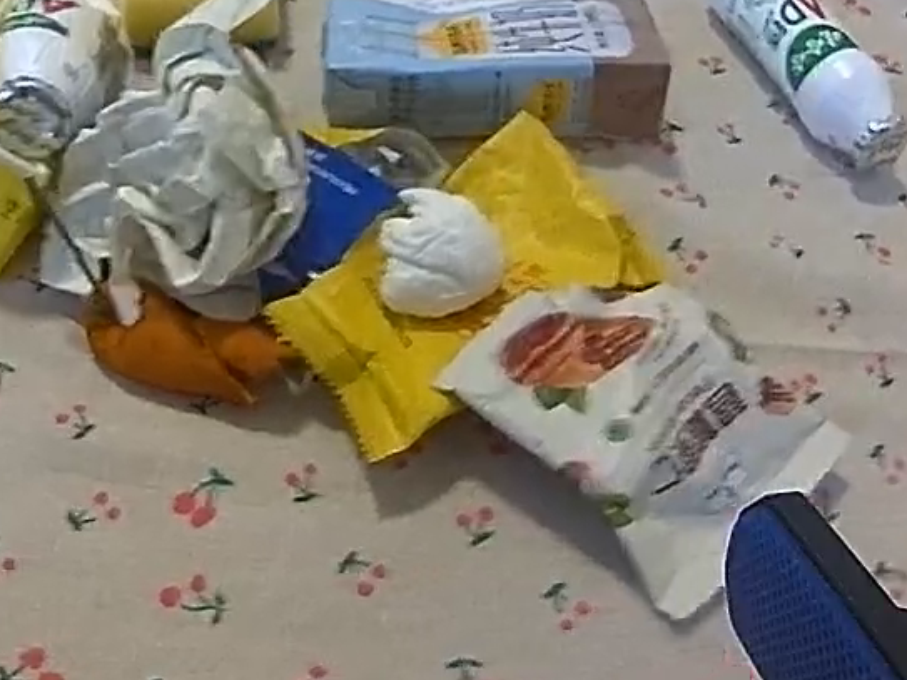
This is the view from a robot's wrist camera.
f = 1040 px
1. The white snack packet stays where it is. Does the white bottle need to be moved left or right to reach it?
left
2. Along the horizontal axis of the image, is the orange scrap left or right of the white crumpled wad?
left
3. Which side of the image would the light-blue carton located at (486, 64) move toward on its way to the white bottle, the left or the right?
right
4. Considering only width, is the white crumpled wad too wide to pass between fingers opened to 0.6 inches?
yep
